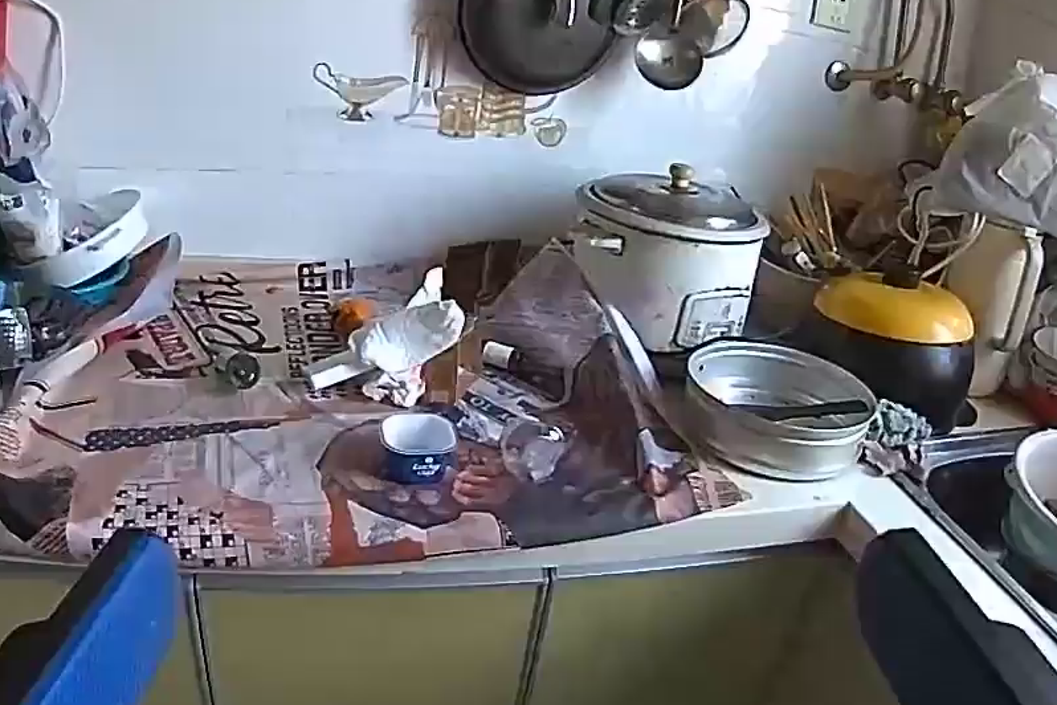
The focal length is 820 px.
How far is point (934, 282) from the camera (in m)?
1.112
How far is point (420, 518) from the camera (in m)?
0.705
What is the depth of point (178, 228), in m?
1.095
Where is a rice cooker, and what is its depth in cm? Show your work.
Location: (666, 249)
Edge pixels: (573, 233), (752, 280)
Span in pixels = √((752 - 573)² + (280 - 233)²) = 185 px
Physical span ≈ 23.4 cm
Distance from the camera = focal length × physical span / span in pixels = 820 × 23.4 / 185 = 103.7 cm
